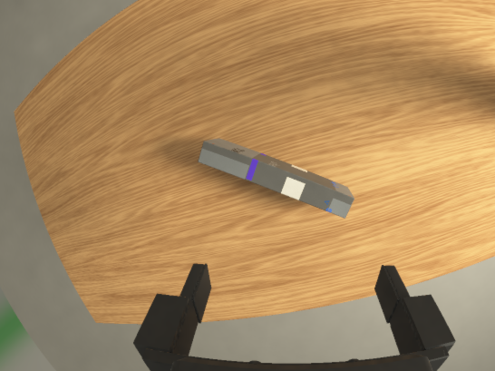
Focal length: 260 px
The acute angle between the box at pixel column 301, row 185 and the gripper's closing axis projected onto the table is 19 deg.
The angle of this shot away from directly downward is 18 deg.
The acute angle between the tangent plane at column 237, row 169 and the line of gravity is 90 deg.
